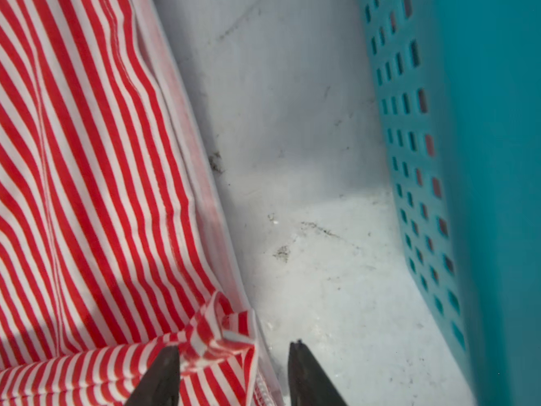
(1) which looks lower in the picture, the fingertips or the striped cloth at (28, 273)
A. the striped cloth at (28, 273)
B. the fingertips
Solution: B
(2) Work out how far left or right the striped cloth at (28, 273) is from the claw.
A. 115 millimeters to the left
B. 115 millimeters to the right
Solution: A
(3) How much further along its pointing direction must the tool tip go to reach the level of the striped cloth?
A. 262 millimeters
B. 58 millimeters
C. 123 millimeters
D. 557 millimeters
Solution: B
